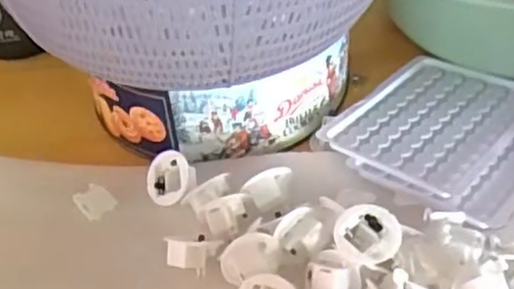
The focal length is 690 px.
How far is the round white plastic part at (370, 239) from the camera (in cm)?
35.0
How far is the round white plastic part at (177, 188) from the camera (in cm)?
41.4
